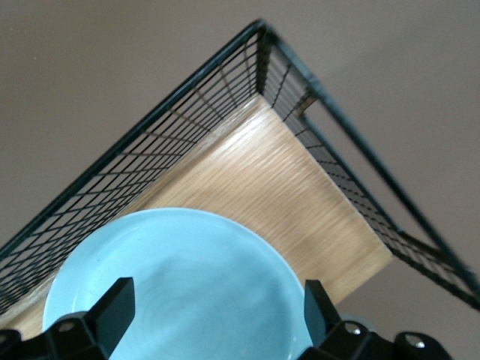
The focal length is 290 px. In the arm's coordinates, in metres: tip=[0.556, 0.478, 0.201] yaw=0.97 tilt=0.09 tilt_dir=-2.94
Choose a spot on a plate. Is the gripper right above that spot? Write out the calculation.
Plate: at (219, 295)
Spot straight below the gripper: (229, 264)
Gap right in the picture ~ -0.007 m
Gap up in the picture ~ -0.023 m
Picture right, in the arm's axes = (cos(yaw), sin(yaw)) = (cos(0.97), sin(0.97)) = (0.565, 0.825)
Picture up, in the arm's axes = (-sin(yaw), cos(yaw)) = (-0.825, 0.565)
Move = gap right * picture right + gap up * picture up = -0.007 * (0.565, 0.825) + (-0.023) * (-0.825, 0.565) = (0.015, -0.019) m
Goal = tip + move = (0.556, 0.478) + (0.015, -0.019) = (0.571, 0.459) m
Length of the move = sqrt(0.015**2 + (-0.019)**2) = 0.024 m
Lined up (within 0.02 m)? 0.024 >= 0.02, so no
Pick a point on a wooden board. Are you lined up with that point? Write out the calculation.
Wooden board: at (250, 174)
Spot straight below the gripper: (229, 264)
Gap right in the picture ~ 0.015 m
Gap up in the picture ~ 0.063 m
Picture right, in the arm's axes = (cos(yaw), sin(yaw)) = (cos(0.97), sin(0.97)) = (0.565, 0.825)
Picture up, in the arm's axes = (-sin(yaw), cos(yaw)) = (-0.825, 0.565)
Move = gap right * picture right + gap up * picture up = 0.015 * (0.565, 0.825) + 0.063 * (-0.825, 0.565) = (-0.044, 0.048) m
Goal = tip + move = (0.556, 0.478) + (-0.044, 0.048) = (0.512, 0.526) m
Length of the move = sqrt((-0.044)**2 + 0.048**2) = 0.065 m
Lined up (within 0.02 m)? 0.065 >= 0.02, so no
